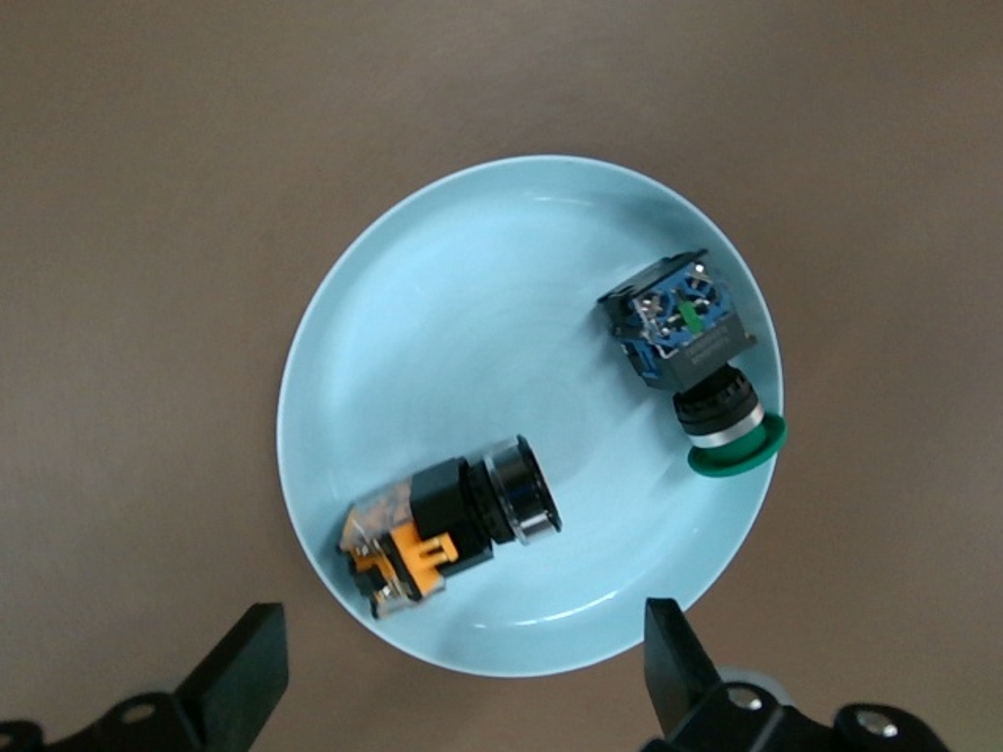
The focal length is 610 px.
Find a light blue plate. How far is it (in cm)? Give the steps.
Location: (450, 337)
Edge pixels: (529, 157), (529, 674)
Size in pixels = 674 − 157 = 517 px
Actual size ≈ 18.5 cm
Distance from the camera = focal length × actual size ÷ size in pixels = 610 × 18.5 ÷ 517 = 21.8 cm
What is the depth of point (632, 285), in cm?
21.4
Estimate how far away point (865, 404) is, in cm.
27.2
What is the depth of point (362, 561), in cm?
18.7
